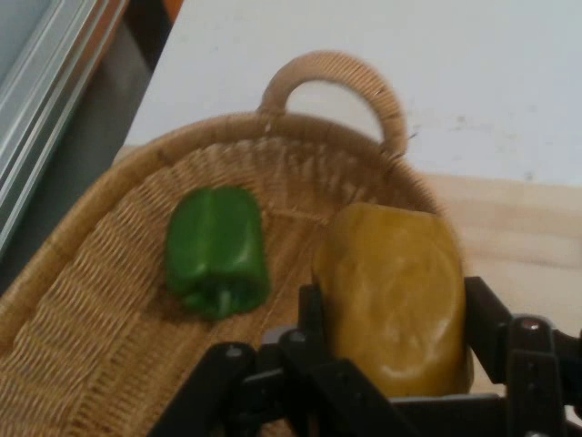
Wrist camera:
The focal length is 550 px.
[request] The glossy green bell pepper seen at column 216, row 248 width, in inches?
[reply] 2.5 inches
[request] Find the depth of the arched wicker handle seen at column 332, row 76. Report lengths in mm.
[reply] 348 millimeters
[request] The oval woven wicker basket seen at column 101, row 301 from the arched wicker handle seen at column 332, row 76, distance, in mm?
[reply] 217 millimeters
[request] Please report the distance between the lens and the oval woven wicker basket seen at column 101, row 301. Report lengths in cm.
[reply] 38.0 centimeters
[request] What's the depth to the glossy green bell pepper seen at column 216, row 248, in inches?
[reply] 13.6 inches
